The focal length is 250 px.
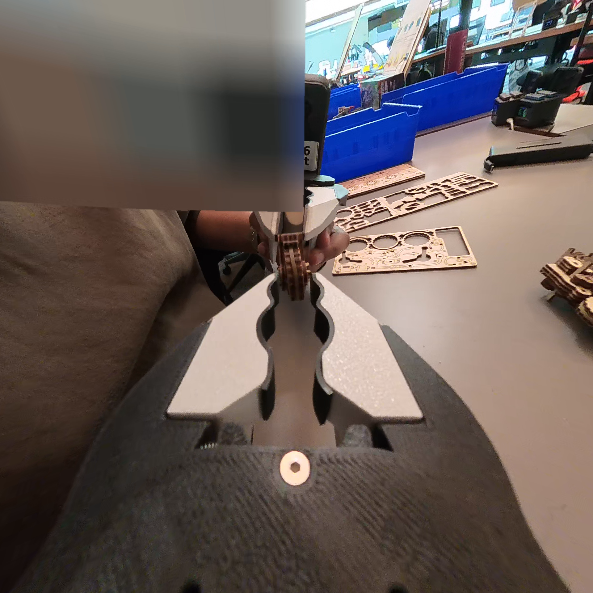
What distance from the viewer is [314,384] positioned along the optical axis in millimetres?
81

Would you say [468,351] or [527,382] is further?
[468,351]

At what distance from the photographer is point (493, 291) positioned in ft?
0.823

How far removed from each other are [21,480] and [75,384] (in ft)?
0.153

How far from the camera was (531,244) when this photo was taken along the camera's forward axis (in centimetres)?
28.6

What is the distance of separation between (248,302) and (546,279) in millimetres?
274

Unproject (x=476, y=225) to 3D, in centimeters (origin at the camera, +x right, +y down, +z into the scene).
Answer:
(24.6, -9.8, 34.1)

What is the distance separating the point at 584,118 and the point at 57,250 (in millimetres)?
910

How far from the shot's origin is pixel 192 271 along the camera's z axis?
1.069 feet

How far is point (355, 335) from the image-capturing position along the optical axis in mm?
89

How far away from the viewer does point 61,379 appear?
5.67 inches

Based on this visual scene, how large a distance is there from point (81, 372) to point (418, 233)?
39.3 centimetres

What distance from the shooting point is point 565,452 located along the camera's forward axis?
0.150 metres

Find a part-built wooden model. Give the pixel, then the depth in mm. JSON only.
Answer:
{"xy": [574, 279], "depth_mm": 204}

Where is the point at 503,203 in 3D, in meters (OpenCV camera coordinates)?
(0.302, -0.135, 0.362)

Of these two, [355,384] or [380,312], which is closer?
[355,384]

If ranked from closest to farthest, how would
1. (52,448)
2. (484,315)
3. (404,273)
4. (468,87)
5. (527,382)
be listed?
(52,448)
(527,382)
(484,315)
(404,273)
(468,87)

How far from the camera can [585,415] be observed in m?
0.160
